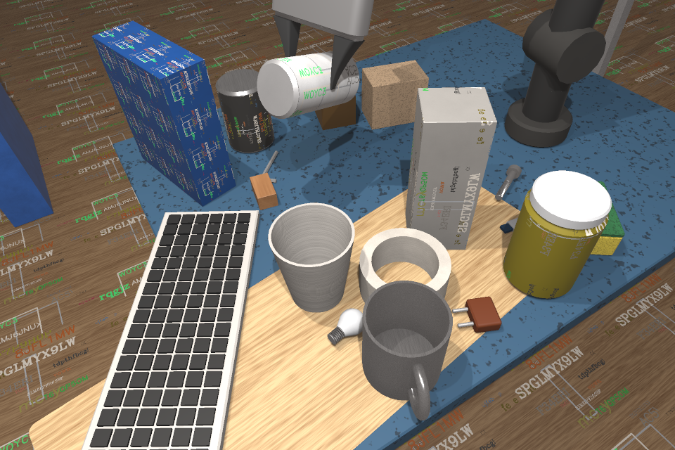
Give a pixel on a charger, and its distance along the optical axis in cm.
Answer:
(481,315), 52.4 cm

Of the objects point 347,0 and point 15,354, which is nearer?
point 347,0

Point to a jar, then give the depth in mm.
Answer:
(556, 233), 475 mm

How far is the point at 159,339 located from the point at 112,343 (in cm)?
85.5

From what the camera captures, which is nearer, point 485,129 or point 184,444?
point 184,444

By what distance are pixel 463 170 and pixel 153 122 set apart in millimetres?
403

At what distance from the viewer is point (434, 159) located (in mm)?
504

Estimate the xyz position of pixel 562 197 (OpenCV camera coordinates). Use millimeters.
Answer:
(227, -27, 480)

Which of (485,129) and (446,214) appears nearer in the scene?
(485,129)

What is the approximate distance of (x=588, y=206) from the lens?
0.471m

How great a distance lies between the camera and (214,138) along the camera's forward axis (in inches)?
24.93

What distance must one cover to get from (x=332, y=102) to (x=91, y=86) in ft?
6.524

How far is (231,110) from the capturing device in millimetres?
702

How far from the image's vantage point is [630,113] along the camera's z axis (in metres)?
0.802

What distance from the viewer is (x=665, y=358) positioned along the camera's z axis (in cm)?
117.1

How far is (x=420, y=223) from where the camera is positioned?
575mm

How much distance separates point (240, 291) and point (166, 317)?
8.6 centimetres

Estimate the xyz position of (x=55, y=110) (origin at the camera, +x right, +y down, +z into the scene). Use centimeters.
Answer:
(-121.1, -49.3, 204.1)

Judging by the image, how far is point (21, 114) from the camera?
2.023 meters
